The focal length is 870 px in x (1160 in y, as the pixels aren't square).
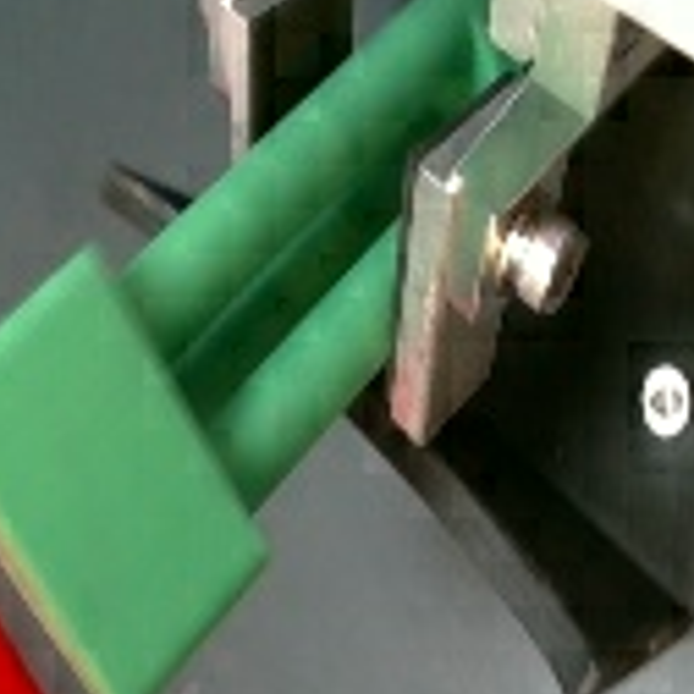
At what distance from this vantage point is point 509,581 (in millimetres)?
139

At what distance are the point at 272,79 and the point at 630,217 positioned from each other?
82mm

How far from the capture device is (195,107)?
268mm

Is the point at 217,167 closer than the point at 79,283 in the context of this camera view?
No

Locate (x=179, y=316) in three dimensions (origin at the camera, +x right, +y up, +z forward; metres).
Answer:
(-0.024, 0.003, 0.125)

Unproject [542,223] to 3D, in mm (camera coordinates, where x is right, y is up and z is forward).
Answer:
(27, 13, 126)

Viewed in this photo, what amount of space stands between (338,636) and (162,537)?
120 mm

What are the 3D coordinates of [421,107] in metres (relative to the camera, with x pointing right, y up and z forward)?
(0.013, 0.030, 0.153)

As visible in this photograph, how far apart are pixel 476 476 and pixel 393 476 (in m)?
0.07

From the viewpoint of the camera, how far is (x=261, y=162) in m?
0.14

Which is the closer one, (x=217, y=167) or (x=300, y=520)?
(x=300, y=520)

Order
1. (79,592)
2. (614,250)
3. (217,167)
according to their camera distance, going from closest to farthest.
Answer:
(79,592) → (614,250) → (217,167)

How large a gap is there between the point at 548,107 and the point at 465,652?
0.377 feet

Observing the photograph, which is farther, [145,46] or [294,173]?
[145,46]

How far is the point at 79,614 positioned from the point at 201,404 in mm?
39

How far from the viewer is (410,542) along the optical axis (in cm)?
21.8

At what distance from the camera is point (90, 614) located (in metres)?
0.11

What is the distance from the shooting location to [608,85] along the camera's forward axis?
0.12m

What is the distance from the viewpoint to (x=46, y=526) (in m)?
0.11

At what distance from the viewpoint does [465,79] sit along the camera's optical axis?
0.522 ft

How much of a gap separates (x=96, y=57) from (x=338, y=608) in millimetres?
163

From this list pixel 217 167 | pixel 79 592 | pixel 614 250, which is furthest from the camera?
pixel 217 167

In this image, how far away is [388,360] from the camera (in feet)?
0.48
